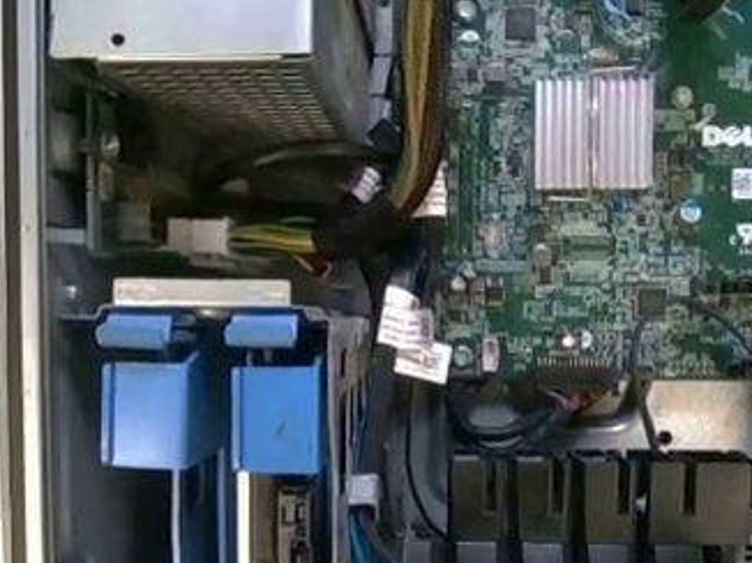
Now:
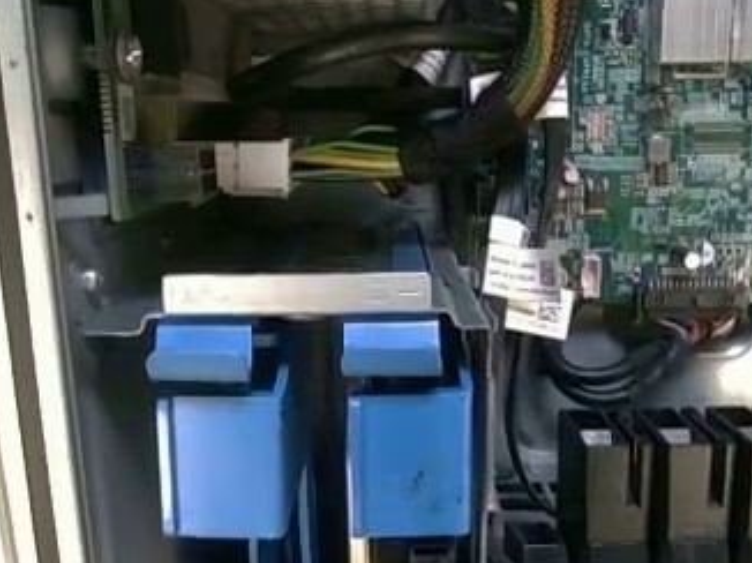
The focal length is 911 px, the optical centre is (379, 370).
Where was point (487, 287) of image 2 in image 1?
[381, 337]
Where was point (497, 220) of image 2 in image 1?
[390, 289]
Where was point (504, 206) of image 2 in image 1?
[397, 280]
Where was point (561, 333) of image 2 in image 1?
[441, 378]
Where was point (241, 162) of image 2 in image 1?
[192, 233]
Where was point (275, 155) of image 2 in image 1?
[217, 229]
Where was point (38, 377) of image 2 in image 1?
[23, 333]
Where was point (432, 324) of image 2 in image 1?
[293, 316]
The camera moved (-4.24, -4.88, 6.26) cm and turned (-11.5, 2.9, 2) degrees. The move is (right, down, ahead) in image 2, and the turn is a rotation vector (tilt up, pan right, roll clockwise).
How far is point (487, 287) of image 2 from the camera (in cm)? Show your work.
Same point in image 1: (381, 337)
Lens distortion: small
Corrected for the turn = (381, 337) rotated by (11.5, -2.9, -2) degrees = (330, 151)
Parallax in x = 330 - 487 = -157 px
Pixels from centre = 330 - 379 = -49 px
Depth = (focal length * move right - pixels from centre * move ahead) / parallax = (911 * (-4.24) - (-49) * 6.26) / (-157) = (-3862.64 - (-306.74)) / (-157) = -3555.9 / (-157) = 22.6 cm
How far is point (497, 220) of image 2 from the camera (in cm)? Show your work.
Same point in image 1: (390, 289)
Lens distortion: small
Corrected for the turn = (390, 289) rotated by (11.5, -2.9, -2) degrees = (337, 99)
Parallax in x = 337 - 497 = -160 px
Pixels from centre = 337 - 379 = -42 px
Depth = (focal length * move right - pixels from centre * move ahead) / parallax = (911 * (-4.24) - (-42) * 6.26) / (-160) = (-3862.64 - (-262.92)) / (-160) = -3599.72 / (-160) = 22.5 cm
